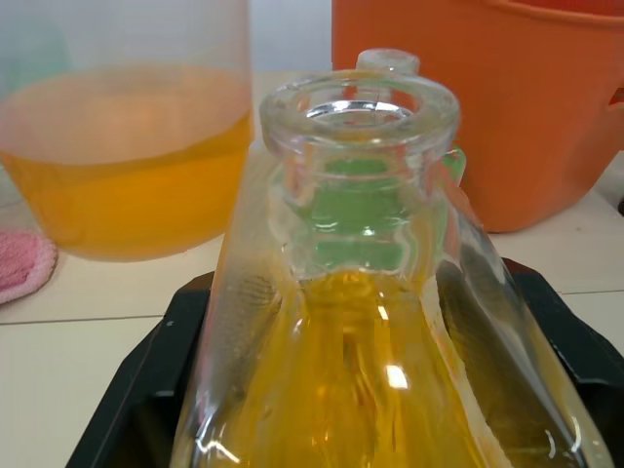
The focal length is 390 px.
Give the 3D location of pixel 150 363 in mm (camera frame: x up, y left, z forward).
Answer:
(-21, 25, 62)

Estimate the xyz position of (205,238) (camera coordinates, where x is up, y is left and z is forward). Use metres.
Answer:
(-0.003, 0.069, 0.259)

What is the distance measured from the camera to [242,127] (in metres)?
0.242

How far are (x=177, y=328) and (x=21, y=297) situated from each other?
8.57 inches

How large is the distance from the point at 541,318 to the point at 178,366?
6.2cm

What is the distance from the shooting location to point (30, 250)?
24.0 centimetres

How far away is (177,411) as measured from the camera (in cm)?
6.0

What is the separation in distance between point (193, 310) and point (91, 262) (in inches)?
8.55

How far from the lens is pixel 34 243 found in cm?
24.2

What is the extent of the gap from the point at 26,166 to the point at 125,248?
6.7 cm

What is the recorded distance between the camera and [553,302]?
6.9 centimetres

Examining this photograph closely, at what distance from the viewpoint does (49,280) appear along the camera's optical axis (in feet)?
0.780

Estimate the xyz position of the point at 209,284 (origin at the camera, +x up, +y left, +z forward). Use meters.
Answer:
(-0.009, 0.019, 0.073)

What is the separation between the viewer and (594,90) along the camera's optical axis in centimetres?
19.1

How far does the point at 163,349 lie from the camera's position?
0.206 feet

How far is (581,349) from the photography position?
0.062 m
